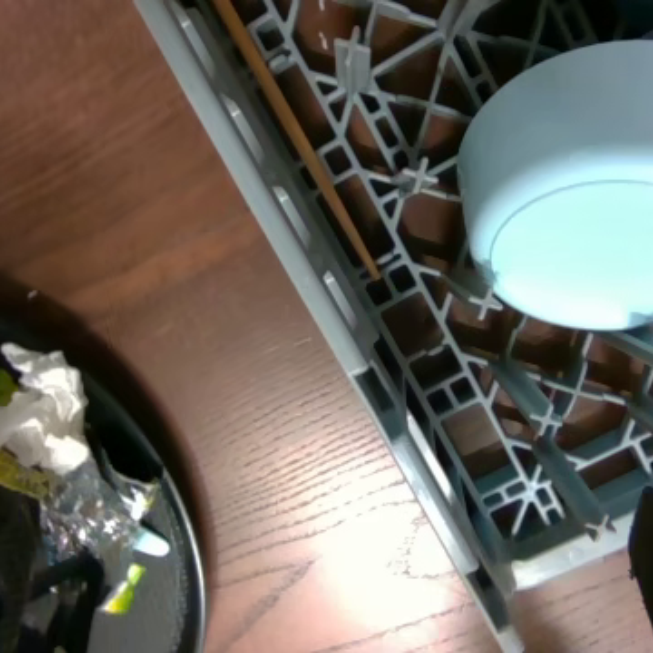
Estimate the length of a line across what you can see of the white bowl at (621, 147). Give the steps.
Real size ≈ 10.6 cm
Edge pixels: (602, 44), (647, 321)
Size in the image = sqrt((647 - 602)^2 + (321 - 44)^2) = 281 px
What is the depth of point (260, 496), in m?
0.347
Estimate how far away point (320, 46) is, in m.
0.288
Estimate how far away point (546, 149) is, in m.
0.194
